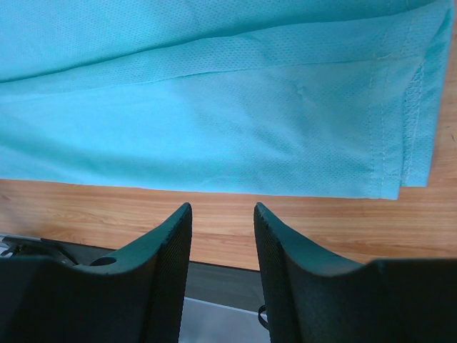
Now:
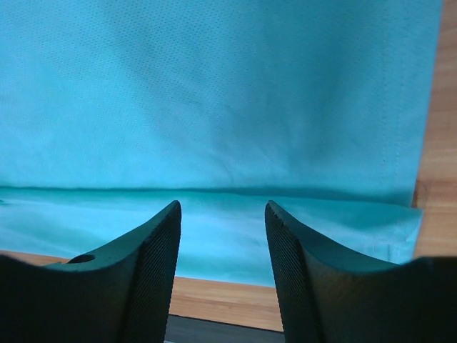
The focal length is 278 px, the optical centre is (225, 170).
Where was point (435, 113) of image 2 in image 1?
out of view
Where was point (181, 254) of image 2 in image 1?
[159, 161]
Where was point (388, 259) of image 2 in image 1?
[404, 132]
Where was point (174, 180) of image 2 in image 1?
[133, 35]
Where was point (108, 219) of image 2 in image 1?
[77, 115]
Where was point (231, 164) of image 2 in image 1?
out of view
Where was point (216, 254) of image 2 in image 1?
[197, 156]
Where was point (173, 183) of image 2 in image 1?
[132, 40]
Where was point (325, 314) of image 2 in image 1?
on the gripper
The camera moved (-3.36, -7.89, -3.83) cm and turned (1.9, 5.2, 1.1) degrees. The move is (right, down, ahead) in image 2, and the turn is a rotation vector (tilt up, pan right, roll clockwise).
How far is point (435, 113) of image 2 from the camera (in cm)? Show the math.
In image 1: out of view, so can't triangulate
Estimated depth ≈ 12.1 cm
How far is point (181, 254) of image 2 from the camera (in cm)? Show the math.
In image 1: (159, 161)
Lens distortion: small
Corrected for the turn = (159, 161) rotated by (-1.9, -5.2, -1.1) degrees = (132, 172)
Shift in y = 172 − 254 = -82 px
Pixels from centre = 172 − 170 = 2 px
Depth = (focal length × move down − pixels from centre × move ahead) / shift = (278 × (-7.89) − 2 × (-3.83)) / (-82) = (-2193.42 − (-7.66)) / (-82) = -2185.76 / (-82) = 26.7 cm
